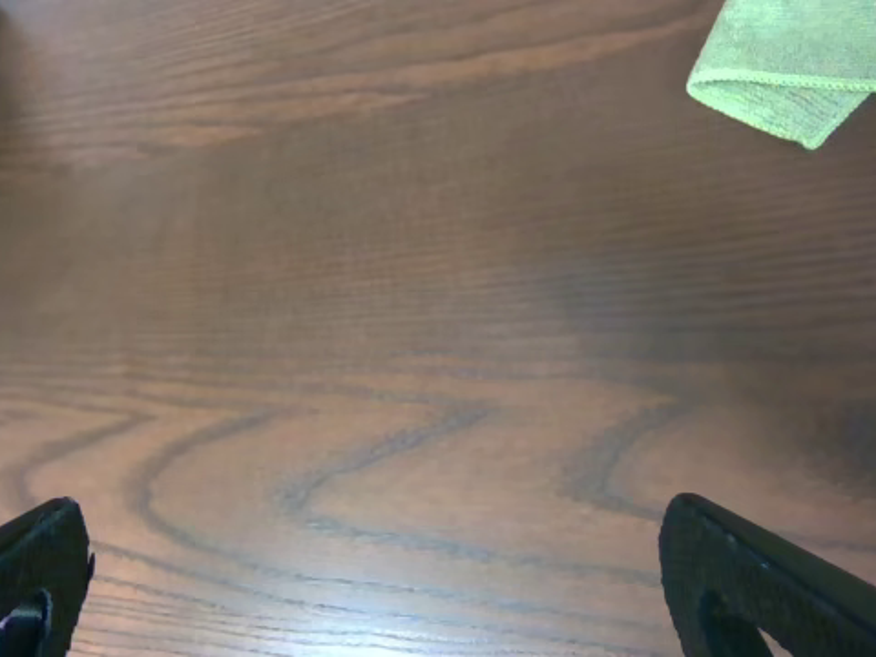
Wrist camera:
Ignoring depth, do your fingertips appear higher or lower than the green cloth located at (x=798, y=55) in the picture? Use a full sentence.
In the picture, the fingertips appear lower than the green cloth located at (x=798, y=55).
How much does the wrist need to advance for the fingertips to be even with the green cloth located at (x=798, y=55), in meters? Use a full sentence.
The forward distance from the fingertips along the gripper's axis to the green cloth located at (x=798, y=55) is 0.218 m.
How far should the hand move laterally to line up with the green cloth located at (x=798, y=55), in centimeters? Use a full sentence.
The sideways correction needed to align the end effector with the green cloth located at (x=798, y=55) is 19.2 cm right.
